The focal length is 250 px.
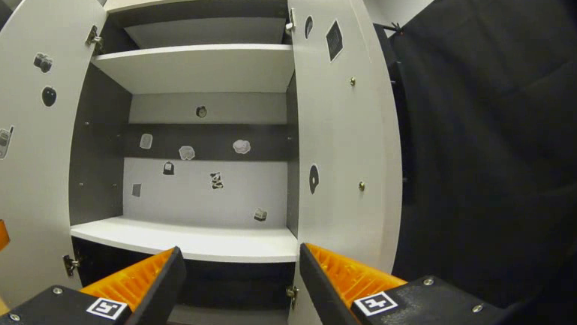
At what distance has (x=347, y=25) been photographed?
19.3 cm

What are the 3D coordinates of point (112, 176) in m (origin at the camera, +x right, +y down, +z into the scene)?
(-0.495, 0.060, 0.545)

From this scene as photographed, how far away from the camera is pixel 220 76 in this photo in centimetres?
58.0

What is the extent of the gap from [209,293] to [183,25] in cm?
81.6

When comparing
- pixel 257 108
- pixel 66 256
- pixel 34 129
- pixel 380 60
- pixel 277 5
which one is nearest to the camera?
pixel 380 60

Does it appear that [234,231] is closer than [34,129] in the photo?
No

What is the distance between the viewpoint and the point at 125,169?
0.63 m

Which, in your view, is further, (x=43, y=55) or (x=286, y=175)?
(x=286, y=175)

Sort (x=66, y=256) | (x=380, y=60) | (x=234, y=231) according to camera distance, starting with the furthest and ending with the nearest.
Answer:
(x=234, y=231) > (x=66, y=256) > (x=380, y=60)

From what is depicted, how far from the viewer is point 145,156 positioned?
2.123ft

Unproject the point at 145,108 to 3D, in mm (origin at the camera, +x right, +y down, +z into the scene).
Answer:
(-456, -192, 651)

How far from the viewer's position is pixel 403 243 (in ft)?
2.93

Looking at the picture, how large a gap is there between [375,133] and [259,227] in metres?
0.56

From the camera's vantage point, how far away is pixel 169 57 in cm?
43.4

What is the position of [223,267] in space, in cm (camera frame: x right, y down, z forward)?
(-18.3, 38.4, 67.1)

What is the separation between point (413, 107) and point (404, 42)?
1.262ft

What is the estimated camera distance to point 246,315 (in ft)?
1.37

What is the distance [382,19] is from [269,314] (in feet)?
7.21

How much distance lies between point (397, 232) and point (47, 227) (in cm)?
52.6

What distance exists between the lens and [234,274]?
0.64 m

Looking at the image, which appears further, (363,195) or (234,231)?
(234,231)

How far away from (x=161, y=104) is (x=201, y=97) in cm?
13.6

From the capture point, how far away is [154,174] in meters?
0.65
